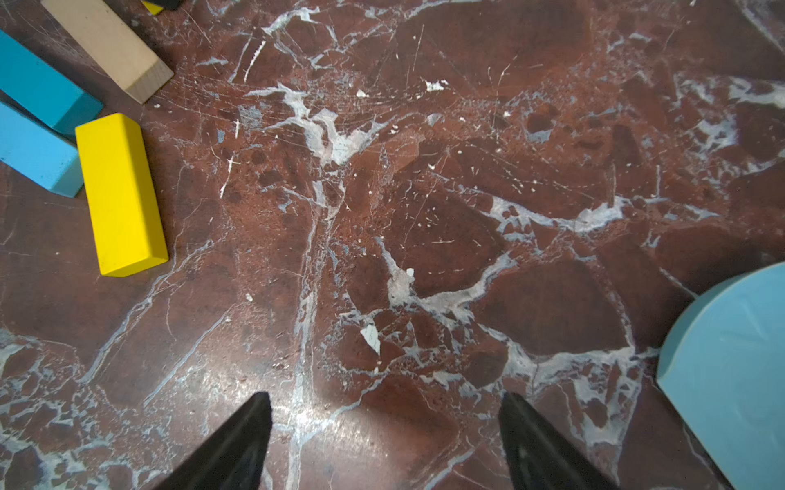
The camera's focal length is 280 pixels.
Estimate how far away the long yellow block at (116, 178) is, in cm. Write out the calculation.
True span ≈ 9.4 cm
Opposite edges: (104, 117), (135, 272)
Apparent span = √((135 - 104)² + (272 - 117)²) = 158 px
Depth = focal length × true span / apparent span = 280 × 9.4 / 158 = 16.7 cm
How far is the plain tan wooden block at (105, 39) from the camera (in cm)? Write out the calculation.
True span ≈ 3.0 cm
Opposite edges: (90, 55), (123, 22)
Apparent span = √((123 - 90)² + (55 - 22)²) = 47 px
Depth = focal length × true span / apparent span = 280 × 3.0 / 47 = 17.9 cm
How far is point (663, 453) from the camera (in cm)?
15.5
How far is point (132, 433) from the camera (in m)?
0.158
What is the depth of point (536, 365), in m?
0.162
